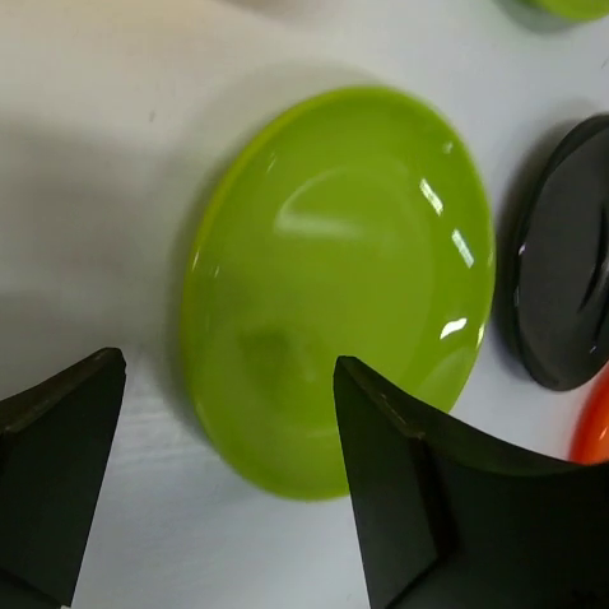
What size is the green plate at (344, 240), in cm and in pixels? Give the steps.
Actual size ~ 14.7 cm
Edge pixels: (276, 492), (398, 94)
Size in the image = sqrt((398 - 276)**2 + (492 - 94)**2) = 416 px
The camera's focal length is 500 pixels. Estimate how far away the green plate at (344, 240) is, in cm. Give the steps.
Distance = focal length * actual size / size in the image = 500 * 14.7 / 416 = 17.7 cm
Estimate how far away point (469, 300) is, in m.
0.224
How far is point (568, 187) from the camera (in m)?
0.262
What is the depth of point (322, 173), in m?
0.175
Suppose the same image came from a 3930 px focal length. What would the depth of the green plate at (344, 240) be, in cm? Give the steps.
Distance = focal length * actual size / size in the image = 3930 * 14.7 / 416 = 138.9 cm
